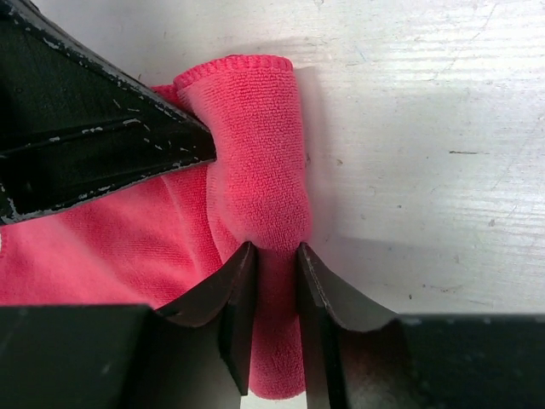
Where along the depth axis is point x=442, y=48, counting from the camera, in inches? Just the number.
4.7
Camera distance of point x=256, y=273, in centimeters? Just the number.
14.2
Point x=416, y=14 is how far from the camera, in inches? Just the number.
4.7
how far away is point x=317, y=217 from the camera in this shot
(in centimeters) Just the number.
15.8
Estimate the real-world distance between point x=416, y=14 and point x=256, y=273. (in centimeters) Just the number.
11.7
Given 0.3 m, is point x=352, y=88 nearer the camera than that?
yes
